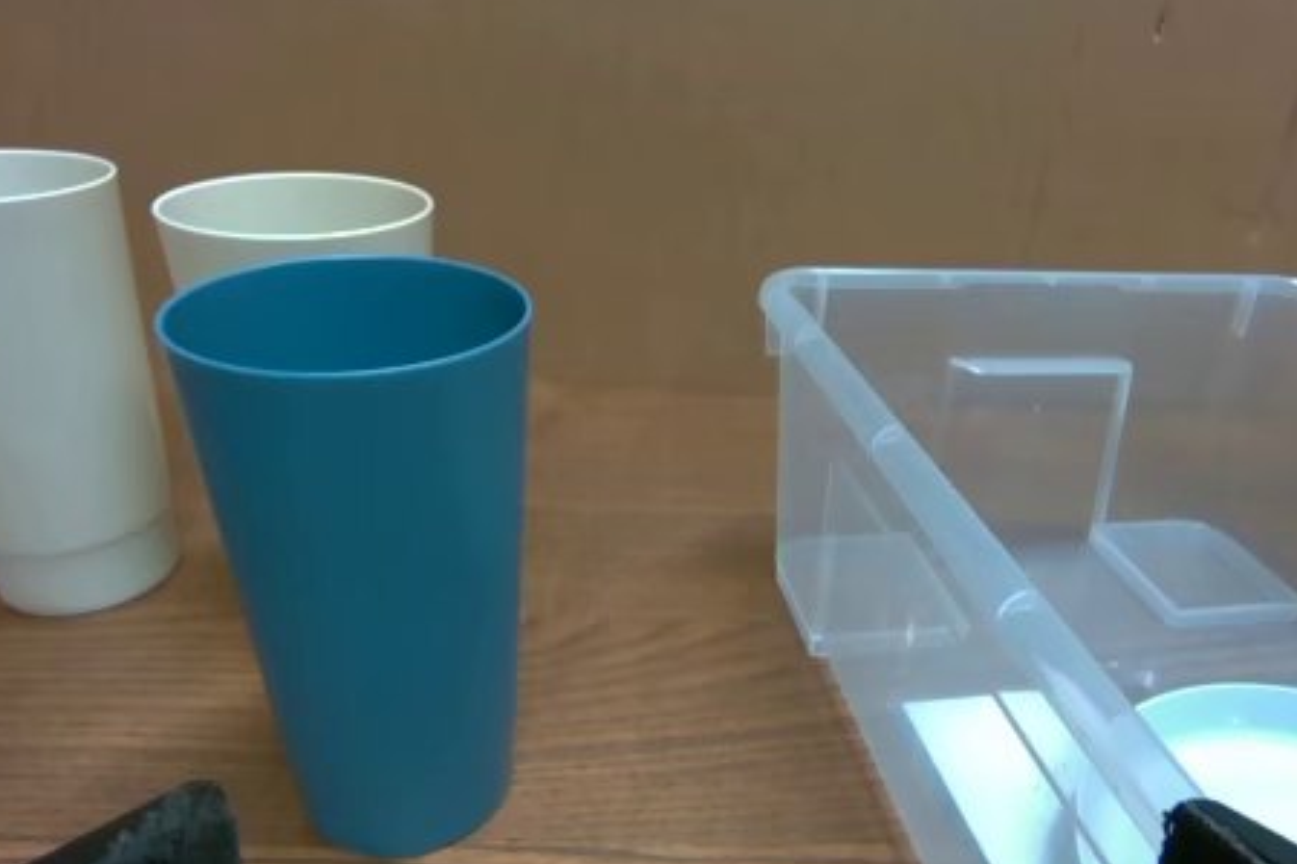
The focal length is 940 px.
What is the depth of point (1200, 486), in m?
0.464
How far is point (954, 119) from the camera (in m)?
0.546
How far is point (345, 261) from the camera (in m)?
0.270
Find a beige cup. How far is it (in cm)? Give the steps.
Location: (223, 241)
Edge pixels: (163, 238), (432, 200)
Size in pixels = √((432 - 163)² + (238 - 200)²) = 272 px
Physical size ≈ 8.6 cm
Distance = focal length · physical size / size in pixels = 940 · 8.6 / 272 = 29.7 cm
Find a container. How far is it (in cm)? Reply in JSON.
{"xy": [1128, 469], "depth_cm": 45.8}
